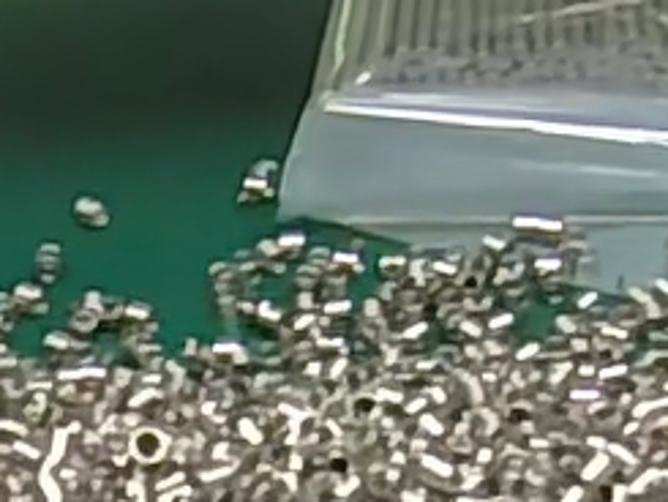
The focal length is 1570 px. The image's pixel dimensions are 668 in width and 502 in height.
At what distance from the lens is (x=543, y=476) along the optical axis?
1.332 ft

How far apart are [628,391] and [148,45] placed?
14.10 inches

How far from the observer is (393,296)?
545mm

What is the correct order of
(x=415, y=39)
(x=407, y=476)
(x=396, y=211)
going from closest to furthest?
(x=407, y=476), (x=396, y=211), (x=415, y=39)

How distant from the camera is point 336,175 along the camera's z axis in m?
0.59

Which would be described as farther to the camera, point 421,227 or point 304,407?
point 421,227

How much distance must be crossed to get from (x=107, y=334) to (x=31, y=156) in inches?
7.32

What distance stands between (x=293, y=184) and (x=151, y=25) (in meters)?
0.20

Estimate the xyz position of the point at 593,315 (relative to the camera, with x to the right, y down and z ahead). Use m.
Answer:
(0.087, 0.022, 0.523)

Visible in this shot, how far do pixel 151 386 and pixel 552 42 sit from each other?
228mm

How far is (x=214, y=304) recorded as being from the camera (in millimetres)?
555

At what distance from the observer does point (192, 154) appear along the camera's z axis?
65.5cm

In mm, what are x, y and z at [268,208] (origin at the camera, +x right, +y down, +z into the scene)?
(-25, -16, 603)

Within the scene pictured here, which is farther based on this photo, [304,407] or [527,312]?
[527,312]

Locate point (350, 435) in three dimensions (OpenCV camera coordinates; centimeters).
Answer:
(0.5, 5.3, 45.1)

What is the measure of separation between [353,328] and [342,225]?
61mm

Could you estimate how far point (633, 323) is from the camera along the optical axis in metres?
0.52

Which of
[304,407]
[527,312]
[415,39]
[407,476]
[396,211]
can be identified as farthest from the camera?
[415,39]

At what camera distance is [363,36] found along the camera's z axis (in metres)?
0.66

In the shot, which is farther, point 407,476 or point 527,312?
point 527,312

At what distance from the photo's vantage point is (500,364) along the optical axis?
19.58 inches

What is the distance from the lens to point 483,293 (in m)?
0.54

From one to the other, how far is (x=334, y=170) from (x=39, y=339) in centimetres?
12.7
